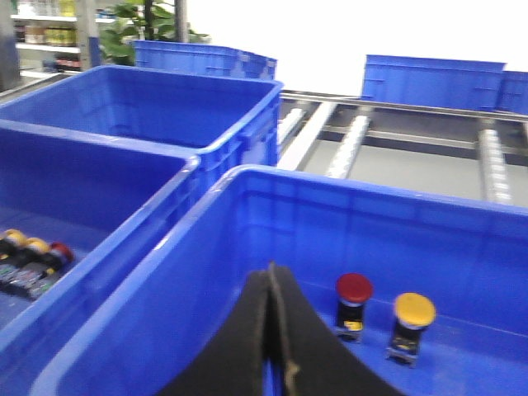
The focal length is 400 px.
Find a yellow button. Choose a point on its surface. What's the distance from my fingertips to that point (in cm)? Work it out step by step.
Where the fingertips would meet: at (269, 299), depth ~ 11.7 cm
Yellow button: at (415, 309), depth ~ 36.9 cm
Forward = object depth - fingertip depth = 36.9 - 11.7 = 25.2 cm
Right of the fingertips ~ 13.4 cm
Down from the fingertips ~ 7.7 cm
Straight-line distance = sqrt(forward**2 + right**2 + down**2) = sqrt(25.2**2 + 13.4**2 + 7.7**2) = 29.6 cm
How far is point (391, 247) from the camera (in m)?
0.41
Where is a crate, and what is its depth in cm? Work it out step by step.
Position in the image: (422, 82)
Opposite edges: (364, 76), (499, 87)
Size in the image = sqrt((499 - 364)**2 + (87 - 76)**2) = 135 px
Real size ~ 29.8 cm
Depth = focal length * real size / size in the image = 400 * 29.8 / 135 = 88.3 cm
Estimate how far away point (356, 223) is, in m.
0.42
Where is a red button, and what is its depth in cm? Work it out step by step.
Position in the image: (352, 286)
Opposite edges: (336, 288), (372, 288)
Size in the image = 372 - 336 = 36 px
Real size ~ 3.5 cm
Depth = focal length * real size / size in the image = 400 * 3.5 / 36 = 38.9 cm
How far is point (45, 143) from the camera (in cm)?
52.2
